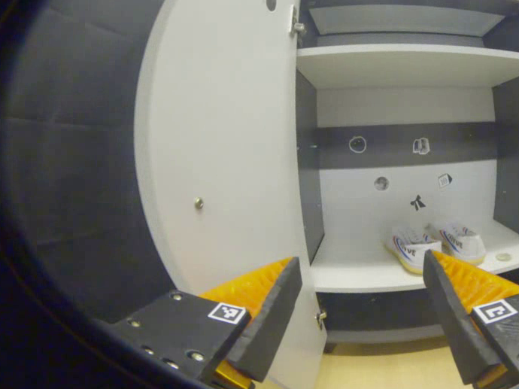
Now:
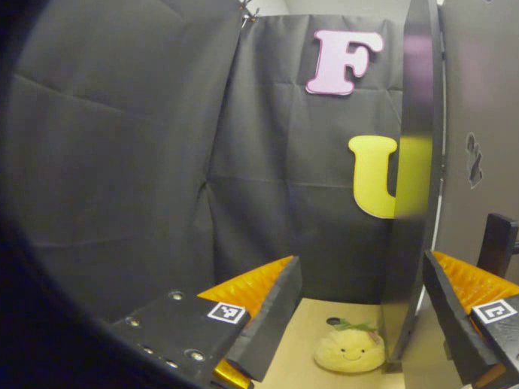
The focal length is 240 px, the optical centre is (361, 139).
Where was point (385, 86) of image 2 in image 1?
hidden
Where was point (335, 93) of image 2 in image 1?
hidden
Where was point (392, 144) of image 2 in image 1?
hidden
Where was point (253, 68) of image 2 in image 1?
hidden
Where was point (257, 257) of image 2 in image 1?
hidden
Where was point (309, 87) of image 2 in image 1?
hidden
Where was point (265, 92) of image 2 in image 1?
hidden
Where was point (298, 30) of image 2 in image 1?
hidden
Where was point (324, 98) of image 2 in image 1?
hidden
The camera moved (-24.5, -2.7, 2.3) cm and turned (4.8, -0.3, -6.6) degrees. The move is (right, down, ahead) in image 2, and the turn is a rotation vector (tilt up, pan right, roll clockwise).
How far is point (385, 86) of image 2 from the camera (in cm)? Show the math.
Match in image 1: hidden, so can't triangulate
Estimated depth ≈ 88.2 cm
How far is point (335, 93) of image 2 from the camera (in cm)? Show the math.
Match in image 1: hidden, so can't triangulate
Estimated depth ≈ 87.4 cm
